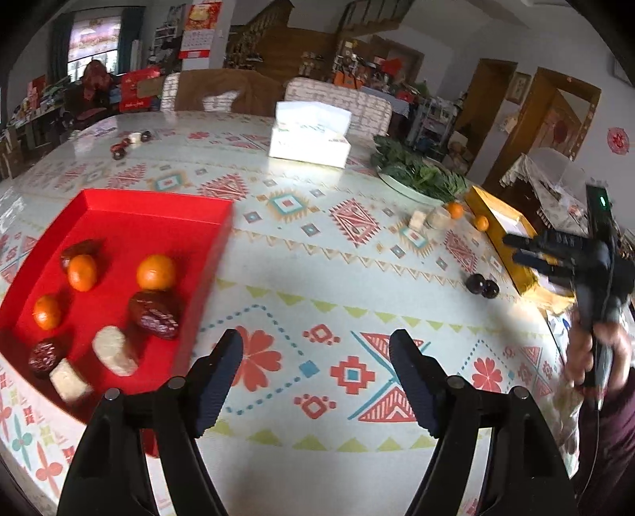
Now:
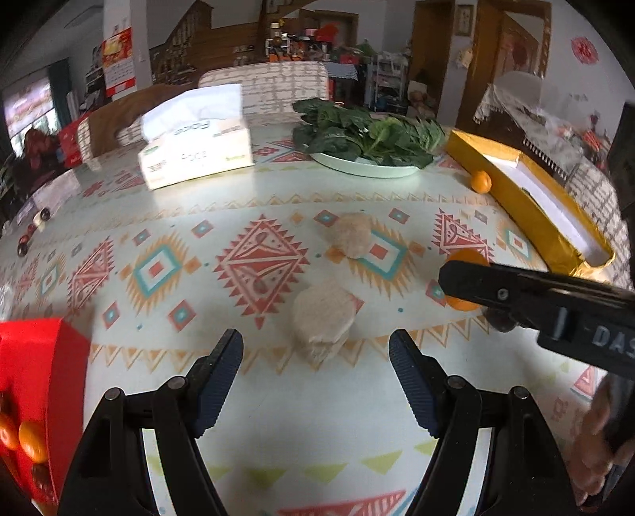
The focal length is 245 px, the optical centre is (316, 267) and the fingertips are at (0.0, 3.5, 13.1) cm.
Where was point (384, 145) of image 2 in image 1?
[427, 183]
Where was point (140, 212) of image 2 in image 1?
[263, 168]
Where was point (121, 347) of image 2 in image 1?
[264, 235]
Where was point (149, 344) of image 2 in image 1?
[288, 238]
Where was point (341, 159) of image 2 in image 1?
[400, 183]
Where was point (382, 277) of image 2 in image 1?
[415, 247]
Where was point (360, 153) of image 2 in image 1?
[410, 183]
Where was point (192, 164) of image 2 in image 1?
[307, 152]
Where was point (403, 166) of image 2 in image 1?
[435, 198]
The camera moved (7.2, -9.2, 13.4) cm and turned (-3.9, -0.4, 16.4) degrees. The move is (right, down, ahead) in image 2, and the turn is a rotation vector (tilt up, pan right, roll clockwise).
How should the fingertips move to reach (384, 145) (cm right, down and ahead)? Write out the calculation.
Same point in image 1: (427, 183)
Lens distortion: too large to triangulate
Depth ≈ 24.1 cm
Right of the camera ≈ 7.5 cm
Down from the camera ≈ -13.7 cm
From the fingertips = (right, down, depth) − fingertips = (7.5, -13.7, 24.1) − (0.0, 3.5, 13.1) = (7.5, -17.2, 11.0) cm
Between the fingers? no
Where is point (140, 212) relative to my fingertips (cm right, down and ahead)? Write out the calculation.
Same point in image 1: (263, 168)
Lens distortion: too large to triangulate
Depth ≈ 22.0 cm
Right of the camera ≈ -20.1 cm
Down from the camera ≈ -6.2 cm
From the fingertips = (right, down, depth) − fingertips = (-20.1, -6.2, 22.0) − (0.0, 3.5, 13.1) = (-20.1, -9.7, 8.9) cm
Between the fingers? no
